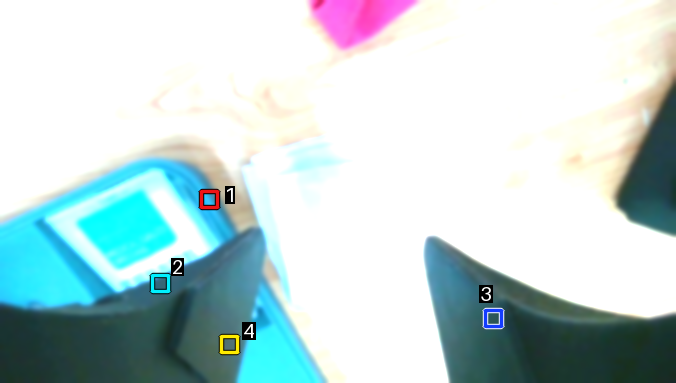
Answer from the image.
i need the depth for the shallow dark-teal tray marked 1 6.7 inches.
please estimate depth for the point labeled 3 3.1 inches.
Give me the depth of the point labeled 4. 4.2 inches.
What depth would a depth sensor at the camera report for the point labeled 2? 3.4 inches.
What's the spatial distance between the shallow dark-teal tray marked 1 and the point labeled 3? 5.5 inches.
